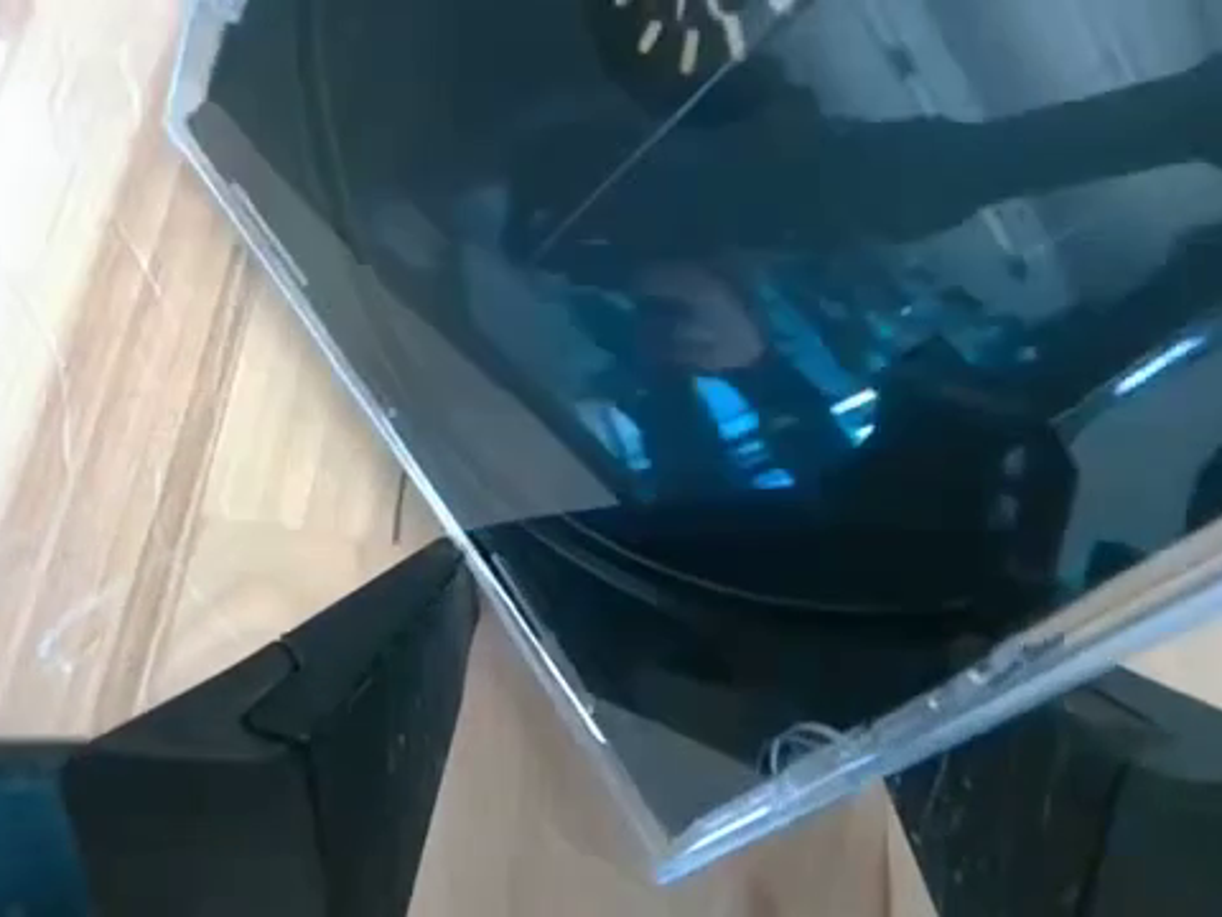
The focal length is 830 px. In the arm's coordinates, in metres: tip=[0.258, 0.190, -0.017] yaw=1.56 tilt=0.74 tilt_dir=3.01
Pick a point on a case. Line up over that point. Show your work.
Case: at (782, 383)
Spot straight below the gripper: (652, 600)
Error right in the picture ≈ 0.007 m
Error up in the picture ≈ 0.016 m
Picture right, in the arm's axes = (cos(yaw), sin(yaw)) = (cos(1.56), sin(1.56)) = (0.011, 1.000)
Picture up, in the arm's axes = (-sin(yaw), cos(yaw)) = (-1.000, 0.011)
Move = error right × picture right + error up × picture up = 0.007 × (0.011, 1.000) + 0.016 × (-1.000, 0.011) = (-0.016, 0.007) m
Target = tip + move = (0.258, 0.190) + (-0.016, 0.007) = (0.242, 0.197) m
Length of the move = √((-0.016)² + 0.007²) = 0.017 m
Lined up already (within 0.02 m)? 0.017 < 0.02, so yes
